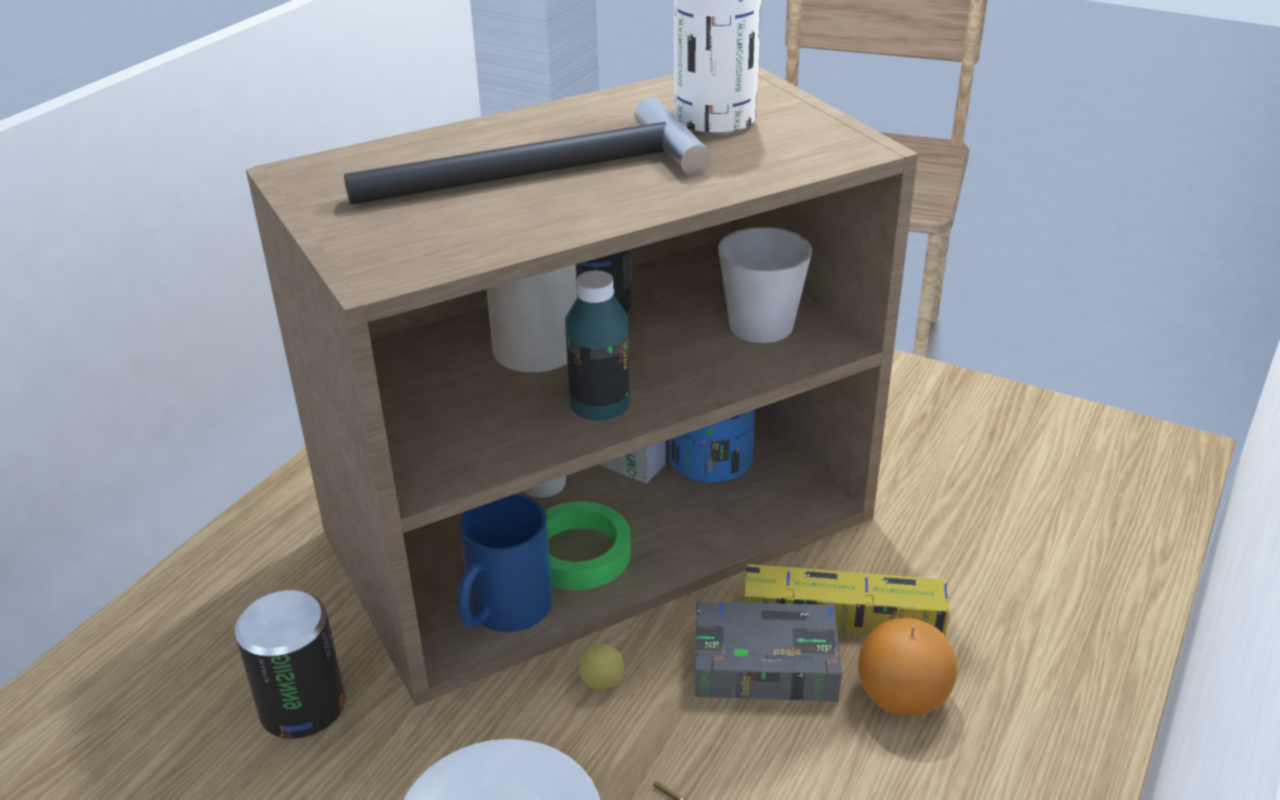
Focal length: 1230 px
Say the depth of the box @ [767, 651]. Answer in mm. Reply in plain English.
Depth: 1078 millimetres.
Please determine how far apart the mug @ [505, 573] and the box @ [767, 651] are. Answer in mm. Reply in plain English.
240 millimetres
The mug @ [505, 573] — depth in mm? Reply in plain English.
Depth: 1090 millimetres.
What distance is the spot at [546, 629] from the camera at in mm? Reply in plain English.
About 1134 millimetres.
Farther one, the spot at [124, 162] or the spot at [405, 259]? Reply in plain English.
The spot at [124, 162] is farther.
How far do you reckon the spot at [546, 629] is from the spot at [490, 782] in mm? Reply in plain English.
About 167 millimetres apart.
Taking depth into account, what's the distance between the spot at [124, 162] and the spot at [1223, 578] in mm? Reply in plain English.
I'd say 1045 millimetres.
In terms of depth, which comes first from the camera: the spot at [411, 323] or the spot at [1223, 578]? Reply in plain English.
That's the spot at [1223, 578].
